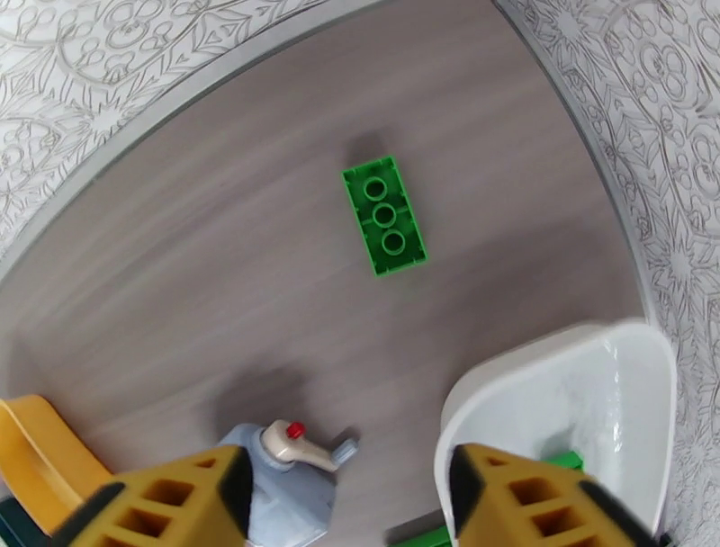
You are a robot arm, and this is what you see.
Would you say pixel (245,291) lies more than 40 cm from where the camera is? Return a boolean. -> False
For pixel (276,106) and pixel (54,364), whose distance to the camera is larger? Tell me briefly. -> Pixel (54,364) sits farther back.
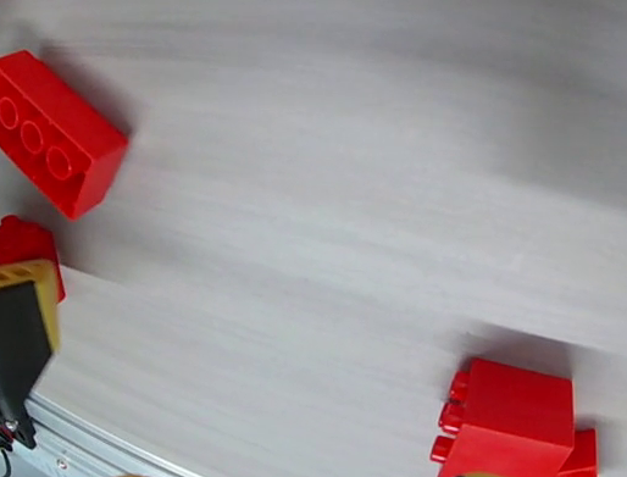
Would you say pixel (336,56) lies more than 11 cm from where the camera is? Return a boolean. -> True
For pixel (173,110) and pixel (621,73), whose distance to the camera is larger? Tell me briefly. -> Pixel (173,110) sits farther back.
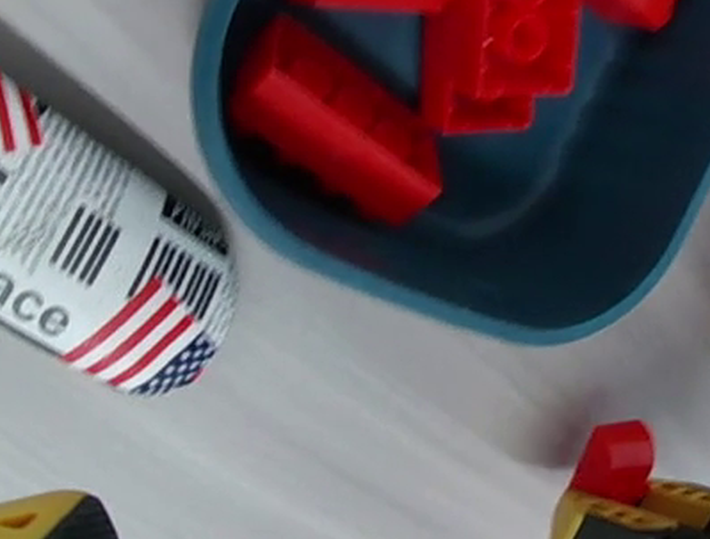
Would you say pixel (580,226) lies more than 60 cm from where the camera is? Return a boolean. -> False
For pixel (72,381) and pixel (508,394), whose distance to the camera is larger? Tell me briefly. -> Pixel (508,394) sits farther back.
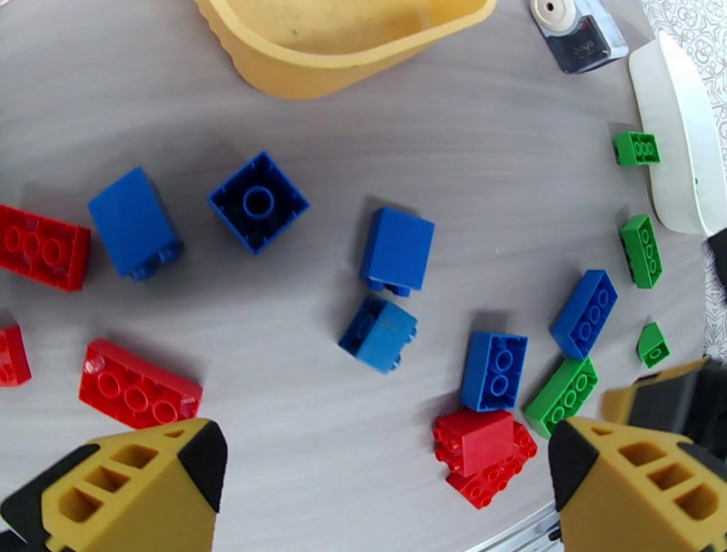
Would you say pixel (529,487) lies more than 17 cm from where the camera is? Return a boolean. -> True
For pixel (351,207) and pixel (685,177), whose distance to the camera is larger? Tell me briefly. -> Pixel (685,177) sits farther back.
